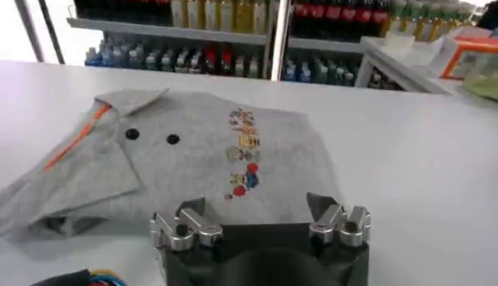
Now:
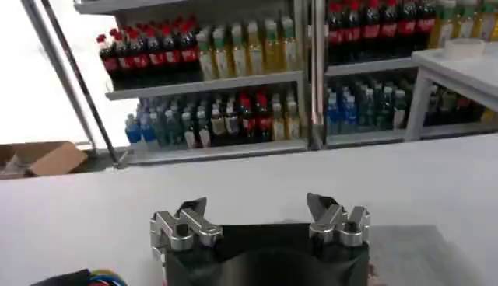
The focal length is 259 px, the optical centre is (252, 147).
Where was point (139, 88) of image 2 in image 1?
[105, 21]
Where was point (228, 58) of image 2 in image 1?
[199, 9]
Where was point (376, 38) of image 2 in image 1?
[336, 20]
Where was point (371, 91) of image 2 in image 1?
[326, 69]
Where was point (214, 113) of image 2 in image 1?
[179, 61]
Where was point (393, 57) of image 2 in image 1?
[348, 41]
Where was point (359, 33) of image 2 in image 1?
[322, 11]
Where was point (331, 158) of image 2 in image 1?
[258, 84]
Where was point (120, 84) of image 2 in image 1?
[84, 12]
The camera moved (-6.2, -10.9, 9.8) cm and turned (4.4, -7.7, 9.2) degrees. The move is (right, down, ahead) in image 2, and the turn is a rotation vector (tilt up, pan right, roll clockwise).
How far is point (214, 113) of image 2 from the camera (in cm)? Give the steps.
Match in image 1: (179, 61)
Lens distortion: small
With the camera's turn undone = (179, 61) rotated by (-4.4, 7.7, -9.2) degrees = (206, 94)
Disparity in y = 94 - 113 = -19 px
Pixels from centre = 94 - 147 = -53 px
Depth = (focal length * move down - pixels from centre * move ahead) / disparity = (259 * (-10.9) - (-53) * 9.8) / (-19) = (-2823.1 - (-519.4)) / (-19) = -2303.7 / (-19) = 121.2 cm
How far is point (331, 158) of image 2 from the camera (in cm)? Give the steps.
Match in image 1: (258, 84)
Lens distortion: small
With the camera's turn undone = (258, 84) rotated by (-4.4, 7.7, -9.2) degrees = (284, 101)
Disparity in y = 101 - 158 = -57 px
Pixels from centre = 101 - 147 = -46 px
Depth = (focal length * move down - pixels from centre * move ahead) / disparity = (259 * (-10.9) - (-46) * 9.8) / (-57) = (-2823.1 - (-450.8)) / (-57) = -2372.3 / (-57) = 41.6 cm
